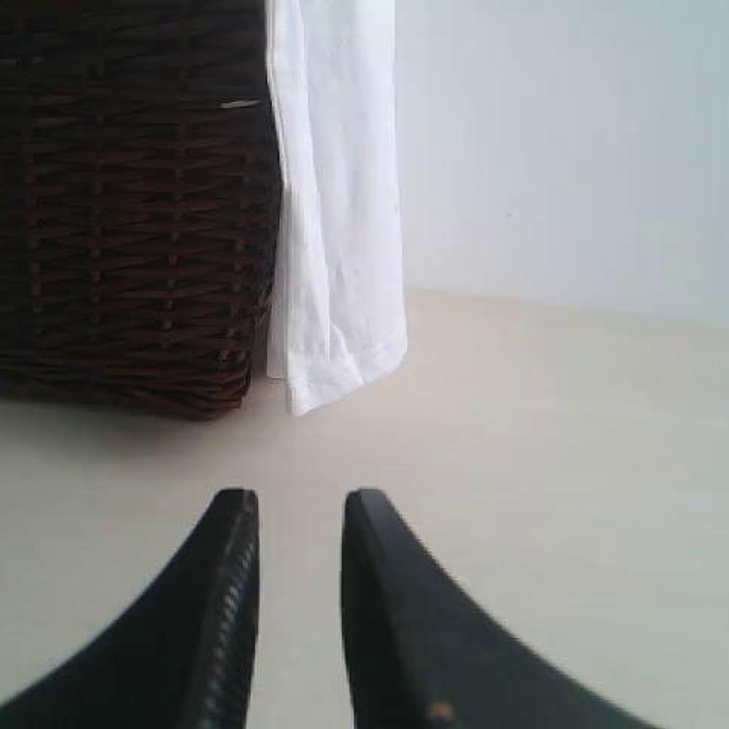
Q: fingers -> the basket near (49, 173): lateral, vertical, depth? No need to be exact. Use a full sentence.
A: To bring the fingertips to the basket, the gripper must move 13 cm to the left, 1 cm up and 30 cm forward.
